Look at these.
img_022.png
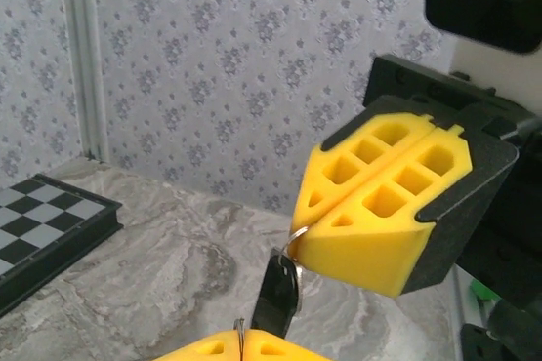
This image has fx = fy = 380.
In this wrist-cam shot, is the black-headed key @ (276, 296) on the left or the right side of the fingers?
Right
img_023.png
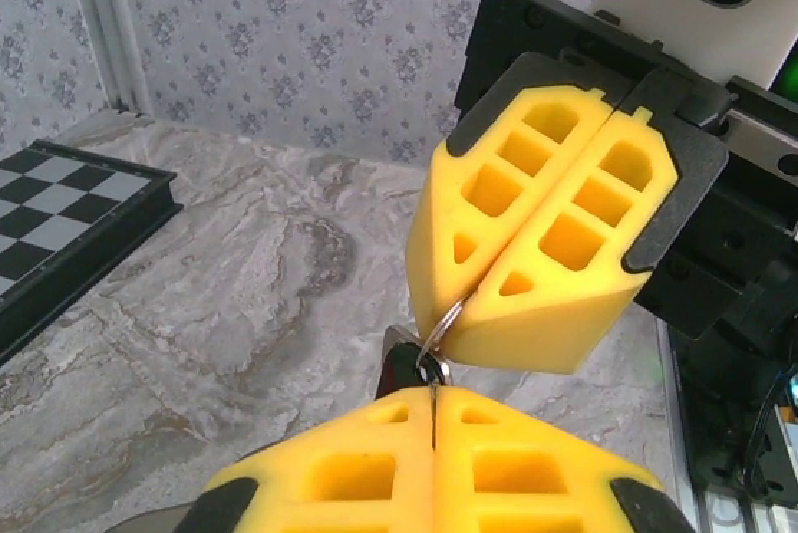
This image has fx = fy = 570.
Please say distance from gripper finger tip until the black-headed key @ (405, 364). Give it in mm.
~20 millimetres
